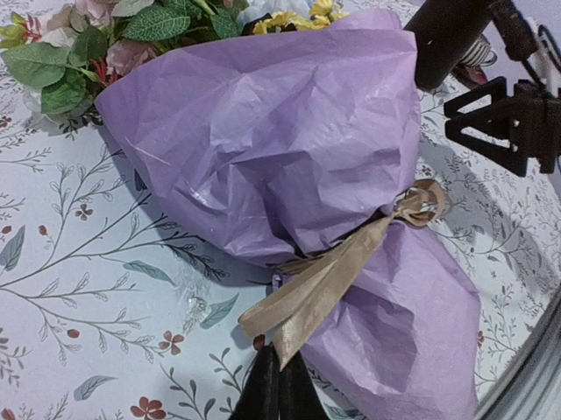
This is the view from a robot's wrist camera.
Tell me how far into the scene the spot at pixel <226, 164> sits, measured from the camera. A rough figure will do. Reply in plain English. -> The spot at pixel <226, 164> has a depth from the camera of 5 in.
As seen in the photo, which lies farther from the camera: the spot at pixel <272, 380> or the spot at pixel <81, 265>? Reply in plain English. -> Comparing the spot at pixel <81, 265> and the spot at pixel <272, 380>, the more distant object is the spot at pixel <81, 265>.
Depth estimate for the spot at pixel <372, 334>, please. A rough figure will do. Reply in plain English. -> Seen from the camera, the spot at pixel <372, 334> lies at a depth of 6 in.
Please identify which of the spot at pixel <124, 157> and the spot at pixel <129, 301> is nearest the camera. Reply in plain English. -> Of the spot at pixel <124, 157> and the spot at pixel <129, 301>, the camera is closer to the spot at pixel <129, 301>.
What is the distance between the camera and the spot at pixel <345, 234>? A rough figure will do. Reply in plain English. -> From the viewpoint of this photo, the spot at pixel <345, 234> is 6 in away.
